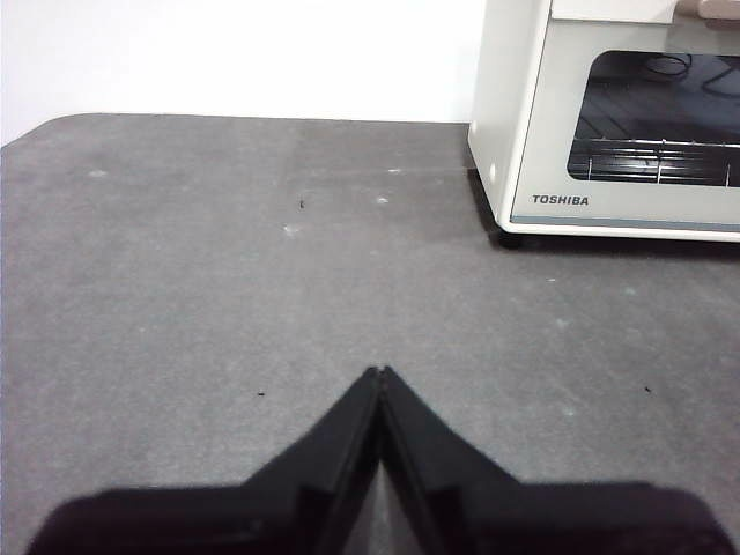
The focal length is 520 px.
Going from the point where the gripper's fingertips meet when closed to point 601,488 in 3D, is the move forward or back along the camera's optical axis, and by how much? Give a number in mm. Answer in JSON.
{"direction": "back", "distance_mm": 67}

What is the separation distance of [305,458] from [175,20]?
70.5 centimetres

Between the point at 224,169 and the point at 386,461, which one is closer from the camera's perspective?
the point at 386,461

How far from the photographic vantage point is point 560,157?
369 mm

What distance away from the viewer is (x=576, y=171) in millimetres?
374

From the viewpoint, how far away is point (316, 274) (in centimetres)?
38.8

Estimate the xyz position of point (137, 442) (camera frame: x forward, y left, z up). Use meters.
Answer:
(0.258, 0.118, -0.080)

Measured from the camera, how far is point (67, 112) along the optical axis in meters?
0.700

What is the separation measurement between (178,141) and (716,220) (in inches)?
21.55

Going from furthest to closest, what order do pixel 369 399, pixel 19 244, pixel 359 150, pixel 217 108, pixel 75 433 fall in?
1. pixel 217 108
2. pixel 359 150
3. pixel 19 244
4. pixel 75 433
5. pixel 369 399

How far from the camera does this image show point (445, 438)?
92mm

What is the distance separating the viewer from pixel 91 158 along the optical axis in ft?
1.842

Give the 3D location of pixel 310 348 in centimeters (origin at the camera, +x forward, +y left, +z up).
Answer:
(31.9, 4.2, -4.3)

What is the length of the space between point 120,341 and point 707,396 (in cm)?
34.2

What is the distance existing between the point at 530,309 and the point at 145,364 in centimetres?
24.6

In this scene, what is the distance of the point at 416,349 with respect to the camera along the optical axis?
0.322 metres

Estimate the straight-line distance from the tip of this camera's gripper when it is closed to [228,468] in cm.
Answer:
15.5

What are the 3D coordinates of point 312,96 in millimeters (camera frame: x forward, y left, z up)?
(705, 88, 244)

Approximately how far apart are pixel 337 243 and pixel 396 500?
1.107ft

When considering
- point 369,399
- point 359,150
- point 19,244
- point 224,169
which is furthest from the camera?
point 359,150

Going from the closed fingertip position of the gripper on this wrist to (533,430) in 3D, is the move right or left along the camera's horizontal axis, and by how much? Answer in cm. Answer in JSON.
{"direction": "right", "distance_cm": 7.9}

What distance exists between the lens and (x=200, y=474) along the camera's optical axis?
9.60 inches

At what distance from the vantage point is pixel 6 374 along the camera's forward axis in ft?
0.958

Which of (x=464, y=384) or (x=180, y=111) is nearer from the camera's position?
(x=464, y=384)

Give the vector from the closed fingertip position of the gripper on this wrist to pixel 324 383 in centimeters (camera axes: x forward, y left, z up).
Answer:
(17.2, 3.2, -2.9)

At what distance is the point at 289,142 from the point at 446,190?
0.705 feet

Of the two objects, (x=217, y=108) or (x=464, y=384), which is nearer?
(x=464, y=384)
